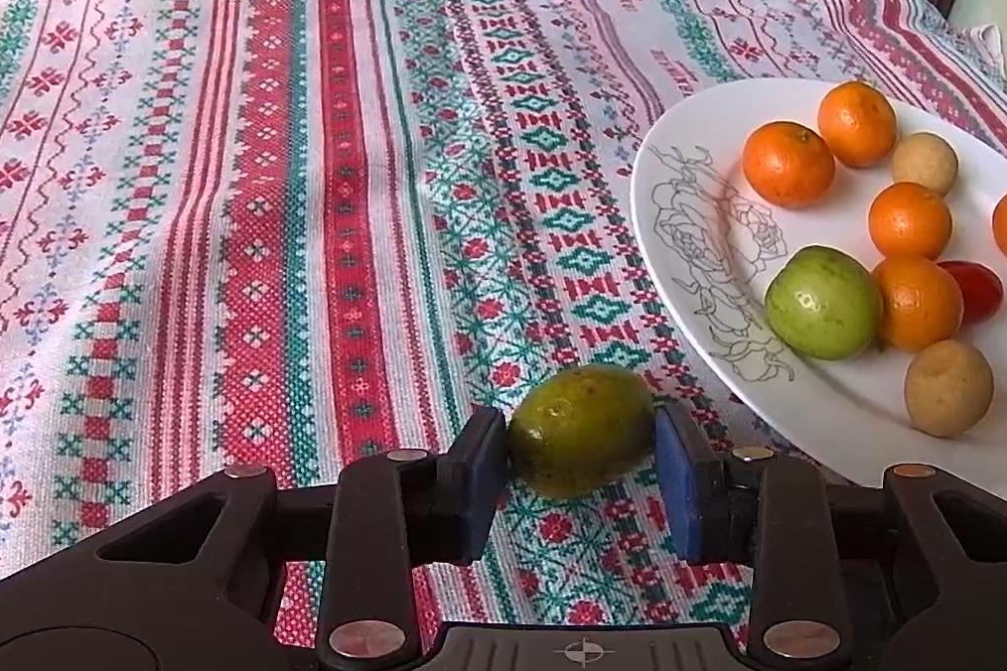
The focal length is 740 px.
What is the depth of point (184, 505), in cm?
8.1
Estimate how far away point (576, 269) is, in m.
0.219
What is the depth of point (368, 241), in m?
0.209
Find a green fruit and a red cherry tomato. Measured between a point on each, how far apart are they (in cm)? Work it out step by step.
Green fruit: pixel (582, 426), depth ≈ 14.2 cm
Red cherry tomato: pixel (979, 287), depth ≈ 21.8 cm
Offset across the image ≈ 13.1 cm
Depth offset = 21.8 - 14.2 = 7.6 cm
Straight-line distance = sqrt(offset across the image^2 + depth offset^2) = sqrt(13.1^2 + 7.6^2) = 15.1 cm
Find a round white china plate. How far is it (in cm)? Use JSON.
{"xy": [714, 246], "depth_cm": 22.2}
